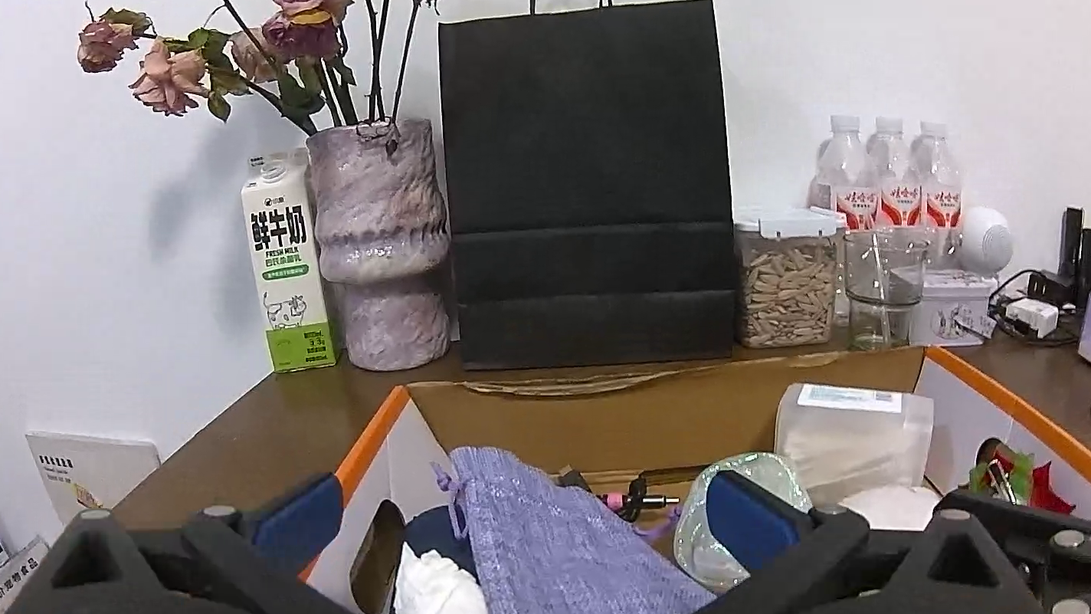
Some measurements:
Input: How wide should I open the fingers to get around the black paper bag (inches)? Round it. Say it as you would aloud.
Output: ten inches
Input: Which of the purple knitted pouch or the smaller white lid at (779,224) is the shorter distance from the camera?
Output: the purple knitted pouch
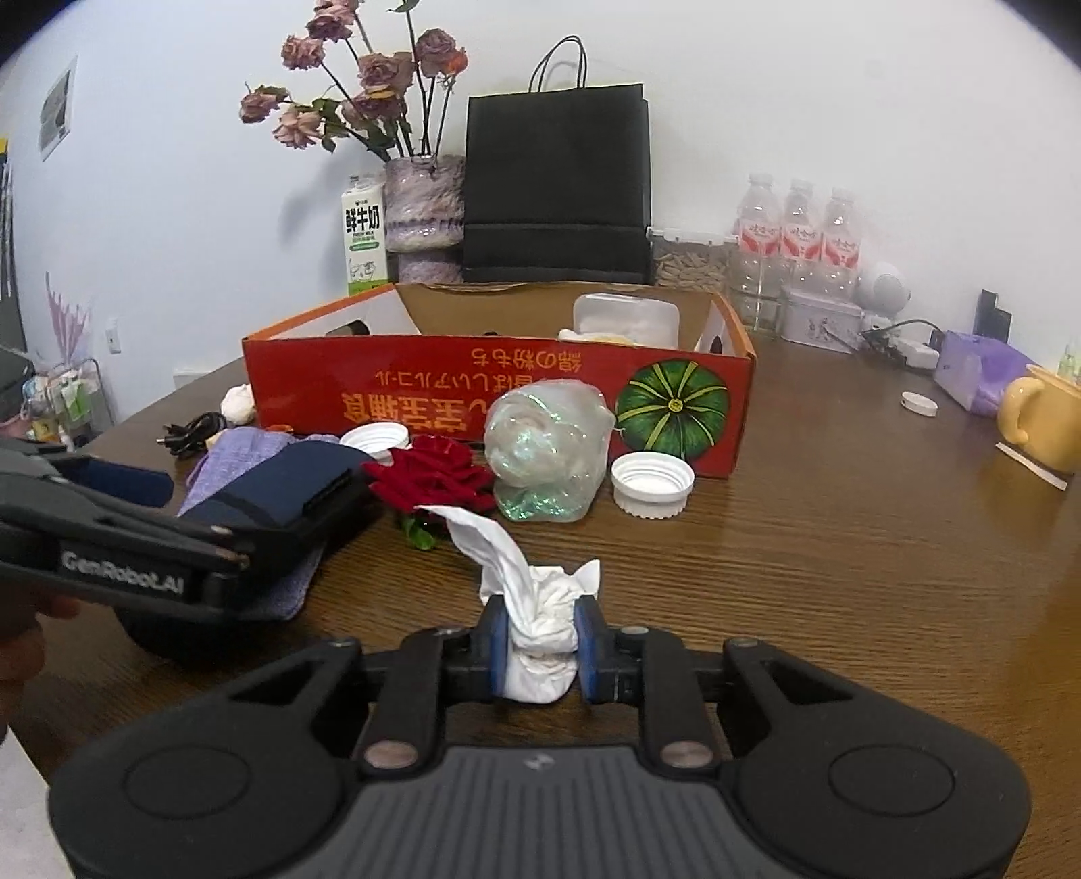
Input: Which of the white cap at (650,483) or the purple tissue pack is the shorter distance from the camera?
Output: the white cap
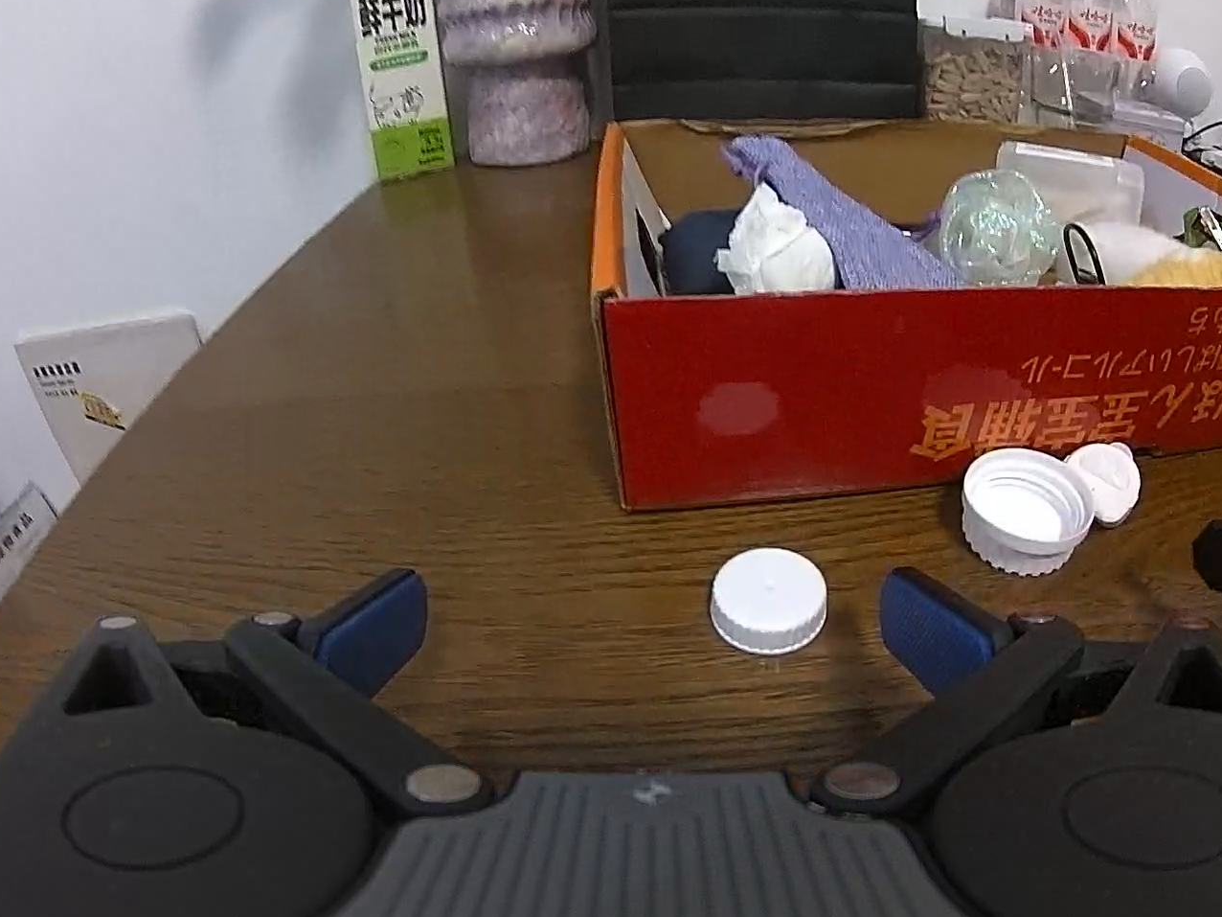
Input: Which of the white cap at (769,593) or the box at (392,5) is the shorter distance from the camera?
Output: the white cap
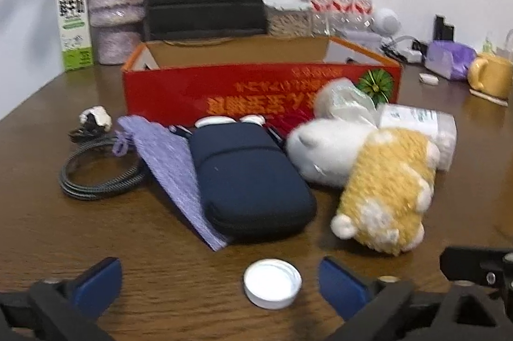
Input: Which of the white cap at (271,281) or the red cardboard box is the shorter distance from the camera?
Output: the white cap
